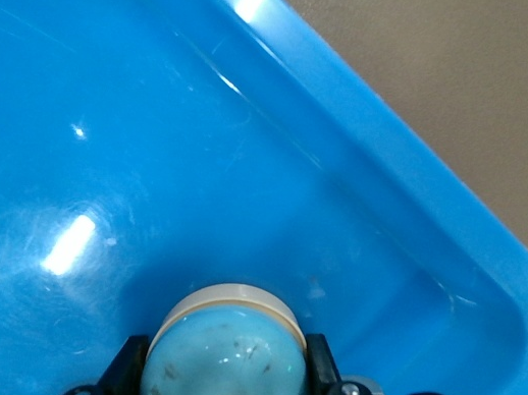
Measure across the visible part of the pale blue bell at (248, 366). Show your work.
True span ≈ 5.4 cm
Edge pixels: (145, 366), (306, 366)
Apparent span = 306 - 145 = 161 px
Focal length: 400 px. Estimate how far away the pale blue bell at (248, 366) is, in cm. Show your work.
Depth = focal length × true span / apparent span = 400 × 5.4 / 161 = 13.4 cm
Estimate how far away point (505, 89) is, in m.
0.147
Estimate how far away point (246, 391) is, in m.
0.120
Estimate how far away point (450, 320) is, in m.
0.150
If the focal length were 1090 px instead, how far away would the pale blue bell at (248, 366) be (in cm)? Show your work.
Depth = focal length × true span / apparent span = 1090 × 5.4 / 161 = 36.6 cm
